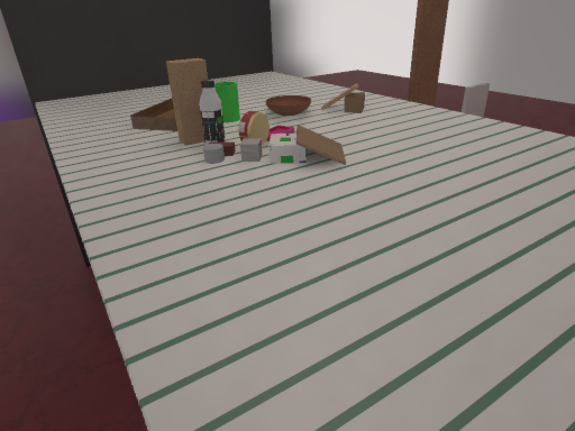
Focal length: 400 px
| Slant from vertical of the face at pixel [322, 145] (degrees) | 65 |
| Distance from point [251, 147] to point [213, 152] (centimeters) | 8.2 |
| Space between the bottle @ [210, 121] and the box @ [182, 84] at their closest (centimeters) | 2.9 |
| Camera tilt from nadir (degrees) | 62 |
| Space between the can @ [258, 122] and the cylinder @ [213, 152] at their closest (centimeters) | 6.0 |
